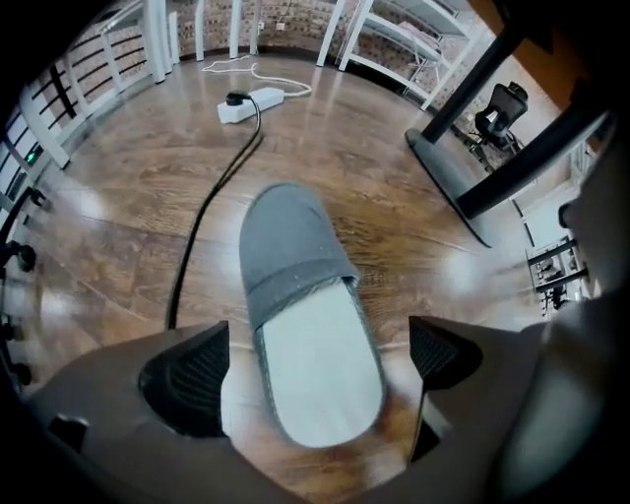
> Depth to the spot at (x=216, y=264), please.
18.2 centimetres
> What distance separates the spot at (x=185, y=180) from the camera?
20.5 centimetres
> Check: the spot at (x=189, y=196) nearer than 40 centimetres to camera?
yep
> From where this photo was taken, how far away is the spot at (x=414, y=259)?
25.7 centimetres
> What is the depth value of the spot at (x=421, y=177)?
37.3 centimetres
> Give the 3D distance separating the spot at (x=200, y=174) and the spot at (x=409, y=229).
42.4 centimetres
